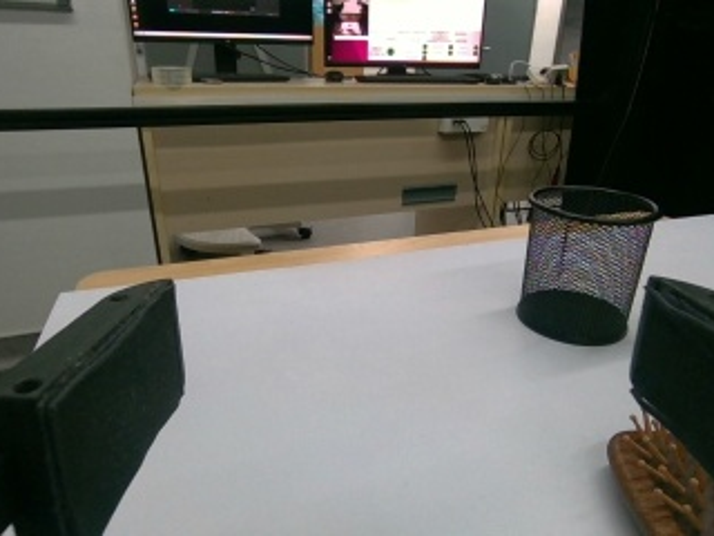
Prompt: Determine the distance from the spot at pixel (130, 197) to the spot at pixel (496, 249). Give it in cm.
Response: Approximately 113.2 cm

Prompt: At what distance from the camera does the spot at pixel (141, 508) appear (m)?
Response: Approximately 0.218 m

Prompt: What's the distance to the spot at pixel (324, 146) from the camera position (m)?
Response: Approximately 1.497 m

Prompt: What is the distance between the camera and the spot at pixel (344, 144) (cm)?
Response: Approximately 151.5 cm

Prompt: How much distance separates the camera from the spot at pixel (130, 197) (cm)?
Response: Approximately 133.7 cm

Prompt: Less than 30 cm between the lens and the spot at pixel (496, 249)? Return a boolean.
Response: False

